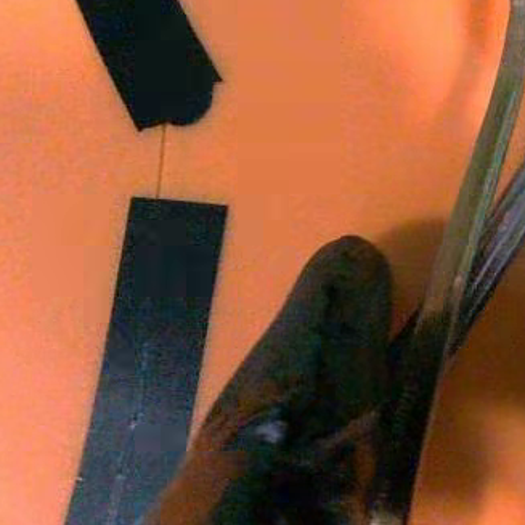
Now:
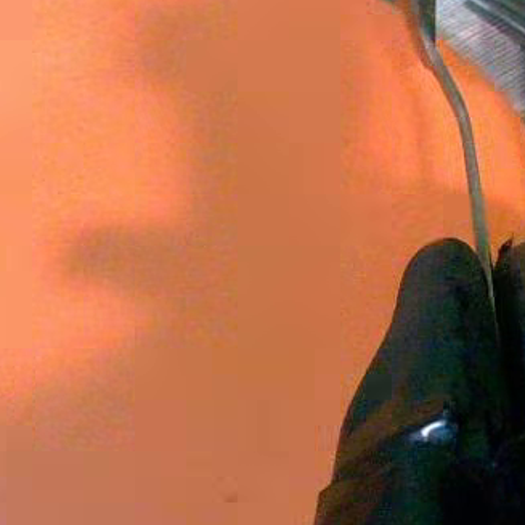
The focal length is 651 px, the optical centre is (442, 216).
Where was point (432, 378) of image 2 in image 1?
on the gripper
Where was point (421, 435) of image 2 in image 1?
moved
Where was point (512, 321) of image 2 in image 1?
on the gripper
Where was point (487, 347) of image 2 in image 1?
on the gripper
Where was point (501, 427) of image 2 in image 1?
on the gripper
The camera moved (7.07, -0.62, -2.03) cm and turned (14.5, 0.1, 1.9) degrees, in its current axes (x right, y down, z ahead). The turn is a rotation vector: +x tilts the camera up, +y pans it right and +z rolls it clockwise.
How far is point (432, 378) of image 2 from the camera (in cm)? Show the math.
Same point in image 1: it moves with the camera, so can't triangulate
Estimated depth ~ 6.4 cm
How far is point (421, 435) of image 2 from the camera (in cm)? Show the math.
Same point in image 1: it moved, so can't triangulate
Estimated depth ~ 6.0 cm
